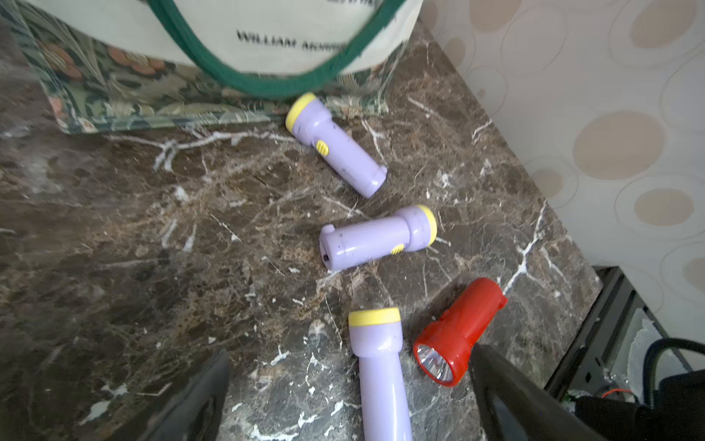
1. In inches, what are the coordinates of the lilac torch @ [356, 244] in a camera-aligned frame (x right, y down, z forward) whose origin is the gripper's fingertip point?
(0.3, -1.2, 5.1)
